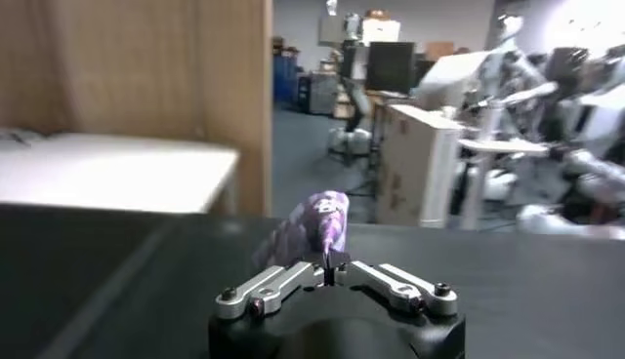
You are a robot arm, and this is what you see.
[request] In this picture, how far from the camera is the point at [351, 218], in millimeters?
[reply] 2386 millimeters
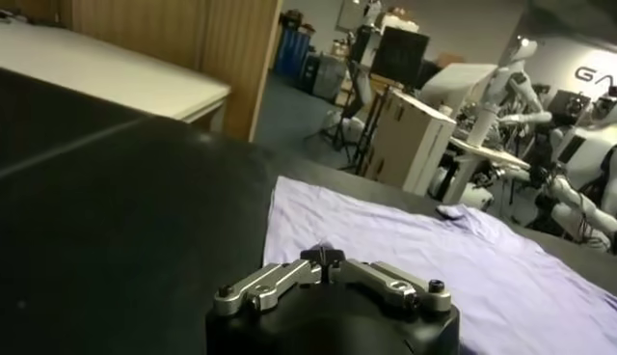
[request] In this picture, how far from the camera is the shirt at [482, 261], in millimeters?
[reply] 483 millimeters
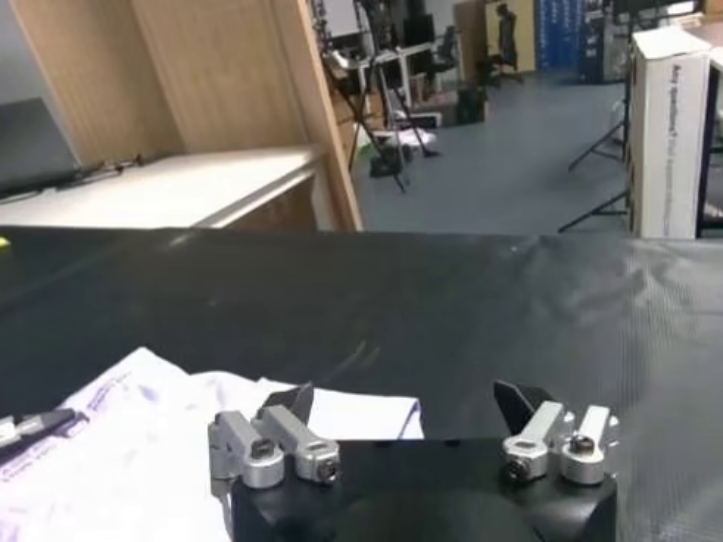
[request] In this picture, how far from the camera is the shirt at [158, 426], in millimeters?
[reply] 319 millimeters
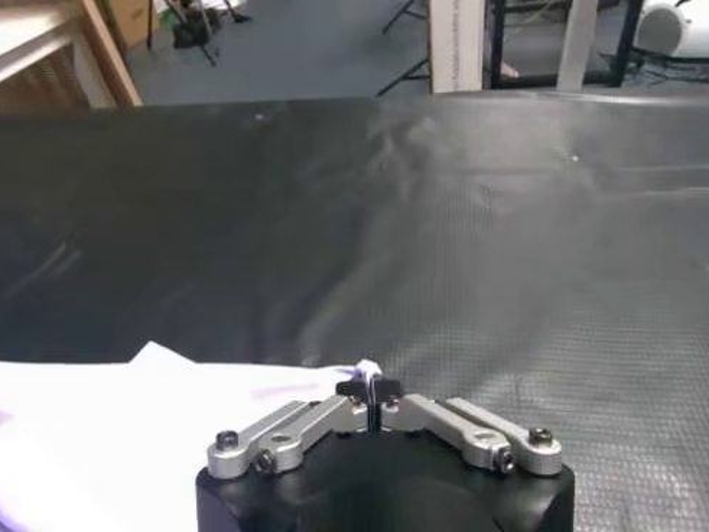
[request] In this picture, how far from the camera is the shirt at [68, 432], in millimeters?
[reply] 246 millimeters
